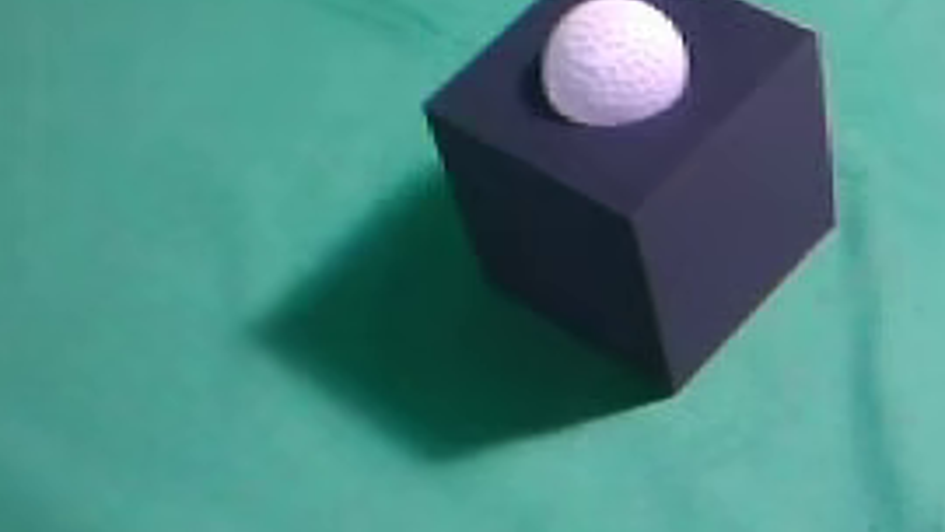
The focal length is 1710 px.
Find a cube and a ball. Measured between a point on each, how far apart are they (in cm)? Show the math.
Cube: at (663, 190), depth: about 45.2 cm
Ball: at (621, 61), depth: about 46.5 cm
Gap in the image plane: about 3.8 cm
Depth gap = 46.5 - 45.2 = 1.3 cm
Total distance = sqrt(gap in the image plane^2 + depth gap^2) = sqrt(3.8^2 + 1.3^2) = 4.0 cm
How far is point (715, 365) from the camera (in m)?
0.516
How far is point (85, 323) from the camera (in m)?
0.581
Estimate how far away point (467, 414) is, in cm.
52.4
